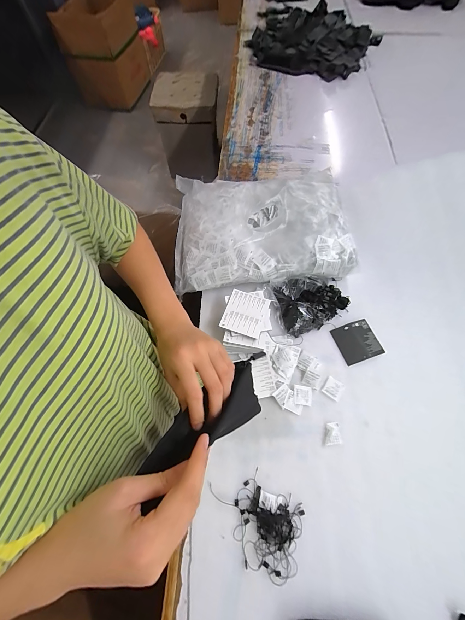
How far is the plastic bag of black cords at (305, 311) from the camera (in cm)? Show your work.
Edges: (280, 323), (348, 297)
Physical size ~ 17.6 cm
Size in pixels = sqrt((348 - 280)**2 + (323 - 297)**2) = 73 px
Focal length ~ 250 px
Distance = focal length * physical size / size in pixels = 250 * 17.6 / 73 = 60.3 cm
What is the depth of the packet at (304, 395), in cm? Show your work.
Edges: (303, 385), (303, 406)
Physical size ~ 4.3 cm
Size in pixels = 406 - 385 = 21 px
Distance = focal length * physical size / size in pixels = 250 * 4.3 / 21 = 51.2 cm
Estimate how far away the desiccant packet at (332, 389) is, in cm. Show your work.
Edges: (324, 383), (342, 393)
Physical size ~ 4.4 cm
Size in pixels = sqrt((342 - 324)**2 + (393 - 383)**2) = 21 px
Distance = focal length * physical size / size in pixels = 250 * 4.4 / 21 = 52.4 cm
